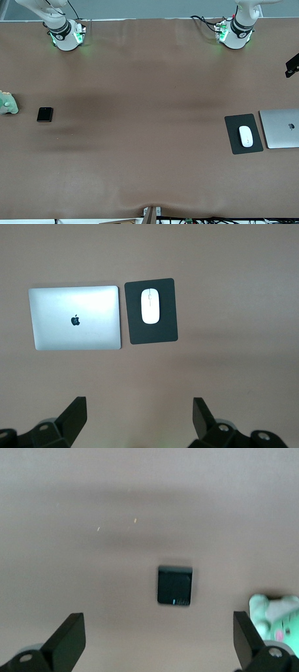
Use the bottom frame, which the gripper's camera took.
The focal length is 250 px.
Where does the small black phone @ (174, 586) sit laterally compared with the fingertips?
0.5 inches right
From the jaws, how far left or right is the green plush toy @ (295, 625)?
7.6 inches right
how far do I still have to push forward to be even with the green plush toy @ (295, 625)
Roughly 7.8 inches
